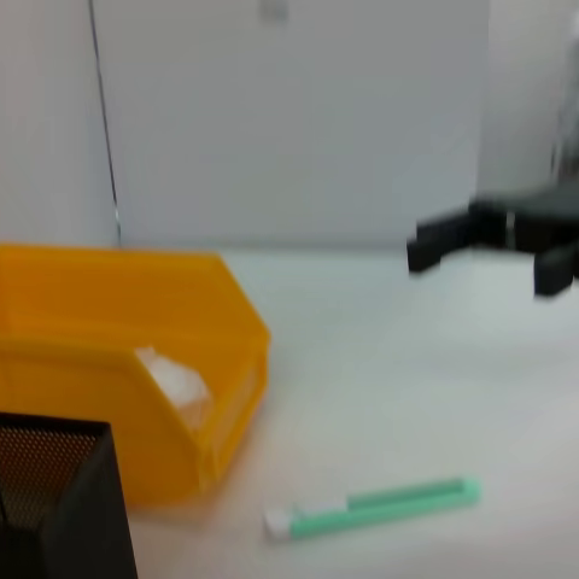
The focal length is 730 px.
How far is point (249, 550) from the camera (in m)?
0.41
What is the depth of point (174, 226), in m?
0.85
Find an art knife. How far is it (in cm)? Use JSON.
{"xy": [373, 508], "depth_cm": 41.3}
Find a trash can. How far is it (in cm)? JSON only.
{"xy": [66, 350], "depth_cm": 39.5}
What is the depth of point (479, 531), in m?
0.40
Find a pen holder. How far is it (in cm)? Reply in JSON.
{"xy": [19, 499], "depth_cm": 37.5}
